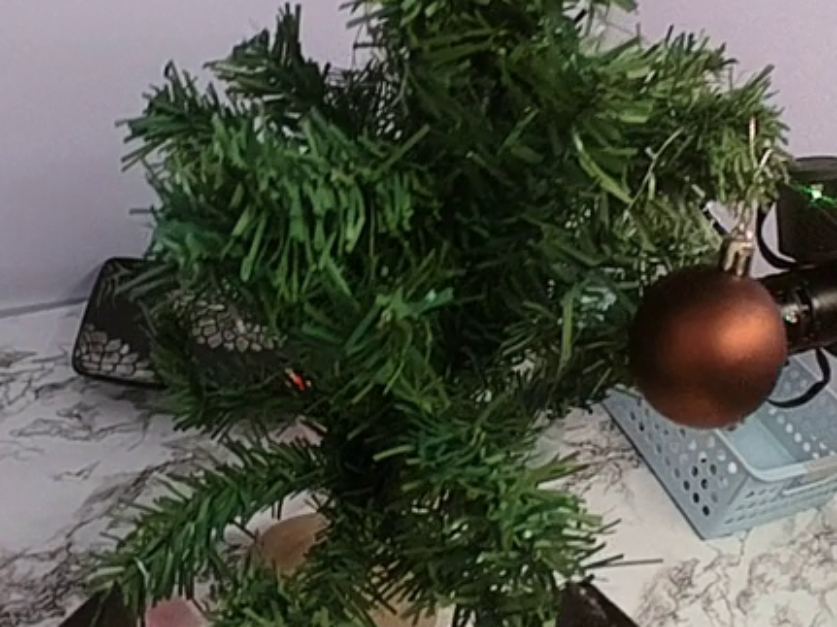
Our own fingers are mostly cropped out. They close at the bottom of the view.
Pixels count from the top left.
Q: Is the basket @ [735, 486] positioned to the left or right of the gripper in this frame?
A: right
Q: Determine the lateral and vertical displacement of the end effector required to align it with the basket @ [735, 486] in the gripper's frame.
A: It's 0.290 metres to the right and 0.218 metres down in the gripper's frame.
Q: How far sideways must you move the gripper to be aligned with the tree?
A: For the tree: 0.027 metres to the right.
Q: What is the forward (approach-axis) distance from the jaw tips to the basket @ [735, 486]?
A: I'd say 0.247 metres.
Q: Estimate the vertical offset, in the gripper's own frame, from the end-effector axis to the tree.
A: 0.029 metres up in the wrist view.
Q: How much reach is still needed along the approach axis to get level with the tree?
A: It's 0.109 metres.
